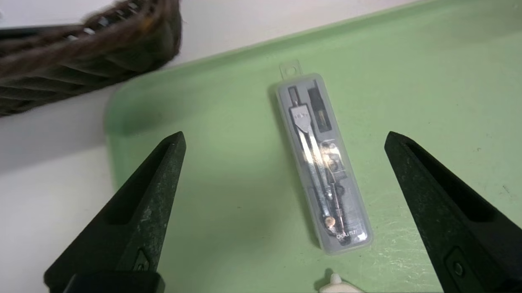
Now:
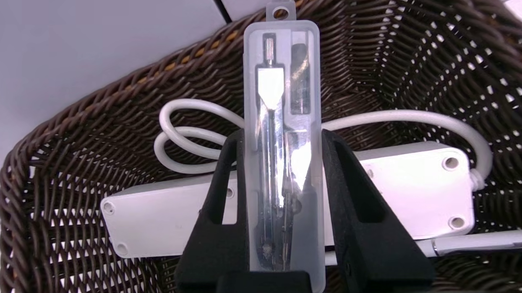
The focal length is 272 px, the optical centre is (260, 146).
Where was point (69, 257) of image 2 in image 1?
out of view
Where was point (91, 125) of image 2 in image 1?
out of view
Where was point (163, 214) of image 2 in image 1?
out of view
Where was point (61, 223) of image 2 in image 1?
out of view
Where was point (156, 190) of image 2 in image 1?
out of view
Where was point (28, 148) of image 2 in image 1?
out of view
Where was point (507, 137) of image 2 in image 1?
out of view
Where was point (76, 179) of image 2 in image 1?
out of view
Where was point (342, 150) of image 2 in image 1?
on the gripper
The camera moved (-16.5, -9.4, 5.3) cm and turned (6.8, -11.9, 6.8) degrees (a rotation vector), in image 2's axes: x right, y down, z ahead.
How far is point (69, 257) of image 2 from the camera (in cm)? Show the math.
In image 1: out of view, so can't triangulate
Estimated depth ≈ 18.2 cm
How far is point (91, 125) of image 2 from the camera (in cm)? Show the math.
In image 1: out of view, so can't triangulate
Estimated depth ≈ 18.0 cm
